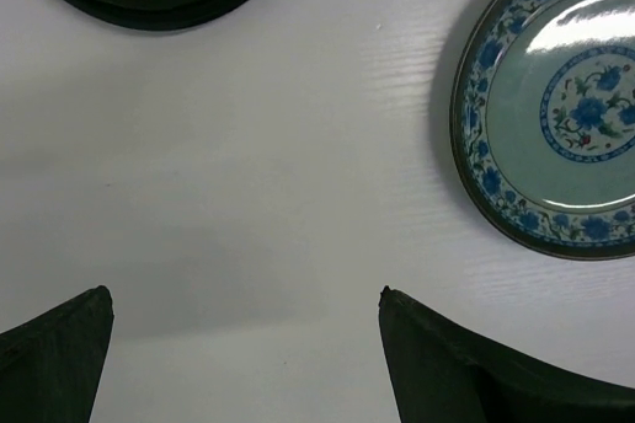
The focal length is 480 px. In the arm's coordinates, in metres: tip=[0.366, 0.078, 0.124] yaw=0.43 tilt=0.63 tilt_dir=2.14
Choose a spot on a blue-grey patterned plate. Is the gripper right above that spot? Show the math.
Blue-grey patterned plate: at (551, 119)
Spot straight below the gripper: (272, 223)
Offset right in the picture ≈ 0.136 m
Offset up in the picture ≈ 0.053 m
Picture right, in the arm's axes = (cos(yaw), sin(yaw)) = (cos(0.43), sin(0.43)) = (0.909, 0.417)
Picture up, in the arm's axes = (-sin(yaw), cos(yaw)) = (-0.417, 0.909)
Move = offset right * picture right + offset up * picture up = 0.136 * (0.909, 0.417) + 0.053 * (-0.417, 0.909) = (0.102, 0.105) m
New position = tip + move = (0.366, 0.078) + (0.102, 0.105) = (0.468, 0.183) m
Length of the move = sqrt(0.102^2 + 0.105^2) = 0.146 m
Lined up (within 0.02 m)? 0.146 >= 0.02, so no
